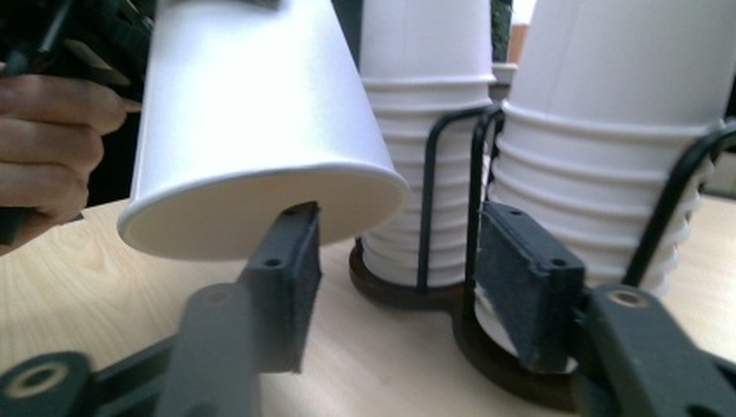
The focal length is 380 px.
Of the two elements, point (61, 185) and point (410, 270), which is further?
point (410, 270)

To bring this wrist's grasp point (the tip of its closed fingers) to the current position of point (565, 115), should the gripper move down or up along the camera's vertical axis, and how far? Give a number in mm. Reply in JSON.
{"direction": "up", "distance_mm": 43}

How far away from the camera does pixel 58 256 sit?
0.33m

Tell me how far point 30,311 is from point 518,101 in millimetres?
332

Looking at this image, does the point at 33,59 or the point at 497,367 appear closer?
the point at 33,59

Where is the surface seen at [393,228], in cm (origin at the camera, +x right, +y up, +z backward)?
(1.7, -1.3, -24.4)

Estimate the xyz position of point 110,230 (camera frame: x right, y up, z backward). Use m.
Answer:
(-0.258, -0.022, -0.376)

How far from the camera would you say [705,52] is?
13.0 centimetres

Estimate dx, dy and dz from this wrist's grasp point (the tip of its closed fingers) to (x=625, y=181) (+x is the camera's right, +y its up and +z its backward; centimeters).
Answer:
(8.9, 1.7, -3.0)

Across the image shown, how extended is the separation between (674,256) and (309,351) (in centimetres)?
18.8

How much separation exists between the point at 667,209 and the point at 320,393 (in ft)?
0.56

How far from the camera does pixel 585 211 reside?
0.15m

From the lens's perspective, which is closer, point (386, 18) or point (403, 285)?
point (386, 18)

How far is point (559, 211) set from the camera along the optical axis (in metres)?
0.16

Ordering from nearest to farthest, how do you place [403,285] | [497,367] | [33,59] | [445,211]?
[33,59] < [497,367] < [445,211] < [403,285]

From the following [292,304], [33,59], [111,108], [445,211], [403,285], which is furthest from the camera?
[403,285]

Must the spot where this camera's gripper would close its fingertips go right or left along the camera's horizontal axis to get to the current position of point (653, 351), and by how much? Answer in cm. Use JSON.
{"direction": "right", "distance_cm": 3.4}

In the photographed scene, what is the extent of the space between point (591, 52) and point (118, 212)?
458 millimetres

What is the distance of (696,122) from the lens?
0.449ft

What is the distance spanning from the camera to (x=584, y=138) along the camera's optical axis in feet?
0.48

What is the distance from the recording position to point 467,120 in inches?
8.43

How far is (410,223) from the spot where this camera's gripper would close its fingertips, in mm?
126

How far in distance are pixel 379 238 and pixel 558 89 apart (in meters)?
0.14

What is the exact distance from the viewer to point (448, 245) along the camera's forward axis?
0.795ft

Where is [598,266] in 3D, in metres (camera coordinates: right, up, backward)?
(0.097, -0.025, -0.159)

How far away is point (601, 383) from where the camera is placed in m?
0.07

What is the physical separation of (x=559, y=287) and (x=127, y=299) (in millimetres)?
289
